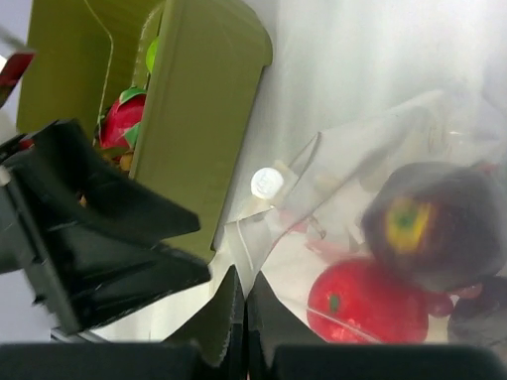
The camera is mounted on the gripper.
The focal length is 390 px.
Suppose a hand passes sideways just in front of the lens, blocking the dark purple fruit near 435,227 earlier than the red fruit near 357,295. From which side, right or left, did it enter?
Right.
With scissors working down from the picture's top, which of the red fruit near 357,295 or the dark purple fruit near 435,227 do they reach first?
The dark purple fruit.
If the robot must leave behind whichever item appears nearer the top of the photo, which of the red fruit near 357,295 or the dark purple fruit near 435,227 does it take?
The red fruit.
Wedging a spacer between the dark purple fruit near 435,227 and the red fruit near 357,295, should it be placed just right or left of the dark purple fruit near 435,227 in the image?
Left.
